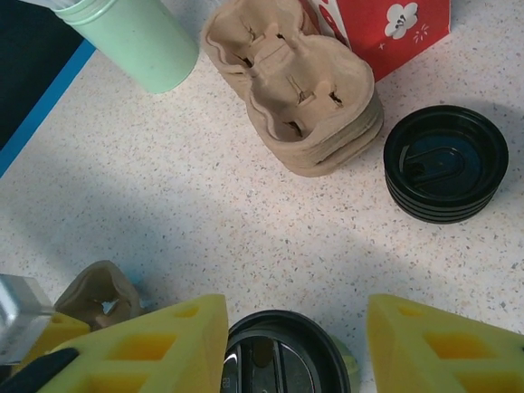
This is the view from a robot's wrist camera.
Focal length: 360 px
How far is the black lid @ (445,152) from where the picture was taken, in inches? 11.4
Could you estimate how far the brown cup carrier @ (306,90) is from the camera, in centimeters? 33.8
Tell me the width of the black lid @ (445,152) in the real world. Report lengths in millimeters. 89
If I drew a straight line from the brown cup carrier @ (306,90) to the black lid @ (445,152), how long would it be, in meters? 0.137
